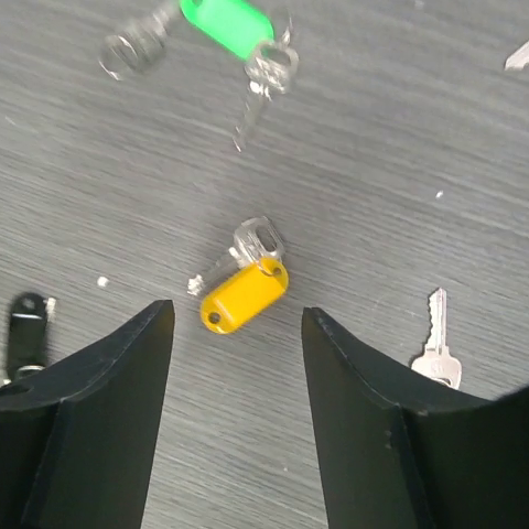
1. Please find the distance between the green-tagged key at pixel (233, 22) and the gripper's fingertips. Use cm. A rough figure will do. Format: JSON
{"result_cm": 14}
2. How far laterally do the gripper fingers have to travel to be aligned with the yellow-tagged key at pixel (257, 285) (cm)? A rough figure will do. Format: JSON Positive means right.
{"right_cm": 1}
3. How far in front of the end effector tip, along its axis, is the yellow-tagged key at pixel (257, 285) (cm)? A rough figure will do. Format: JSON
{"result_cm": 4}
